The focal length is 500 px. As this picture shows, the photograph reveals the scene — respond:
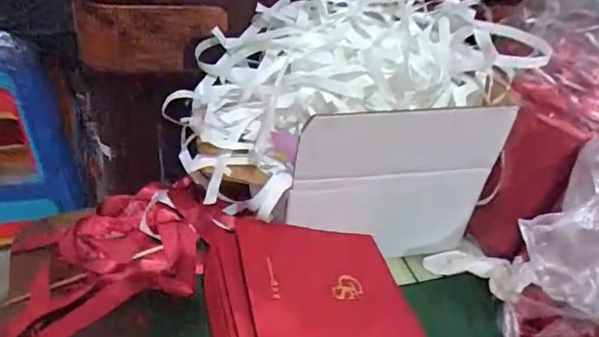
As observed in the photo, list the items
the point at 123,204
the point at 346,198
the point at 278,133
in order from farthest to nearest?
the point at 123,204 → the point at 346,198 → the point at 278,133

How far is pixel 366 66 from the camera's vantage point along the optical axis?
0.41 m

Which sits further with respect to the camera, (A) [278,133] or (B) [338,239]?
(B) [338,239]

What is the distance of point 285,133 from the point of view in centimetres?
40.8

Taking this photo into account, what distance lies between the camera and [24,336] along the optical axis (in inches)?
16.00

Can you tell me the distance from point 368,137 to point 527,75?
19.2 centimetres

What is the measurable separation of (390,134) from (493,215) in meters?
0.19

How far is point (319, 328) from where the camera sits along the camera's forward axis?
0.36 m

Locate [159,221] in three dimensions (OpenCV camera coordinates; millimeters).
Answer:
(-140, 53, 488)

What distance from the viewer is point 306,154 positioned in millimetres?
414

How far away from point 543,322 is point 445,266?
3.84 inches

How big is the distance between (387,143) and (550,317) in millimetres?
211

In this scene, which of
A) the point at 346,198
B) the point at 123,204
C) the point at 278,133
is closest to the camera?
the point at 278,133

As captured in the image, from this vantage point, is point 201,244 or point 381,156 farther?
point 201,244

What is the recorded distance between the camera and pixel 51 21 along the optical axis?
682 mm

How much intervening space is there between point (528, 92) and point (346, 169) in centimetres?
20.3

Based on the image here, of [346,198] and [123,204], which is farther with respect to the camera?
[123,204]

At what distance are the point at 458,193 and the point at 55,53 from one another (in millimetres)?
613

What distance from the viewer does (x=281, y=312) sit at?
0.37 metres

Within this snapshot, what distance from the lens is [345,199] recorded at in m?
0.46

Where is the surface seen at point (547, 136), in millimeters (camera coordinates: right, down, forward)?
(228, -29, 474)

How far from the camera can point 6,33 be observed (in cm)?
72.3

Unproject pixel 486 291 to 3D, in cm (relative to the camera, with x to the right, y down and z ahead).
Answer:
(18.0, 11.9, 49.5)
